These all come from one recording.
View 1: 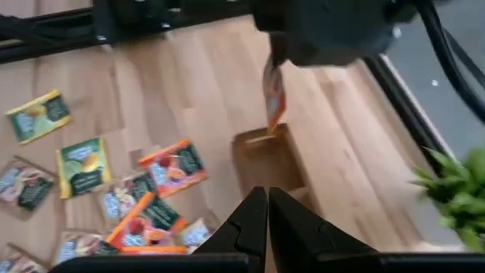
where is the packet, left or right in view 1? left
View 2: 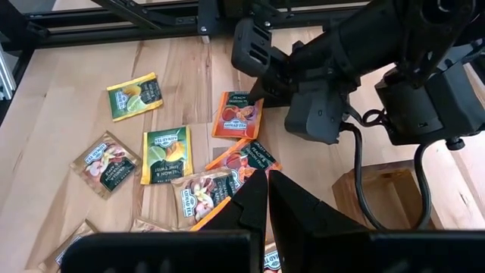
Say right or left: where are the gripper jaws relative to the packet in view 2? right
